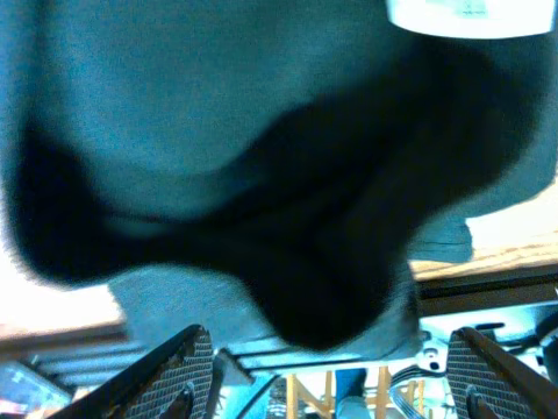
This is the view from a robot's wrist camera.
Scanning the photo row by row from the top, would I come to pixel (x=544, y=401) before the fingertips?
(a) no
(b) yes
a
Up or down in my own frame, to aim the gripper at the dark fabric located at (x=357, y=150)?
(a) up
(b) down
a
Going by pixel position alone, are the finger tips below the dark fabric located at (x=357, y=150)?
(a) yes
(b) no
a
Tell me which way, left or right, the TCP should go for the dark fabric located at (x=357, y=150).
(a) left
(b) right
b
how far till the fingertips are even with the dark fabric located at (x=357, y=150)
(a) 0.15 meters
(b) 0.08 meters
b
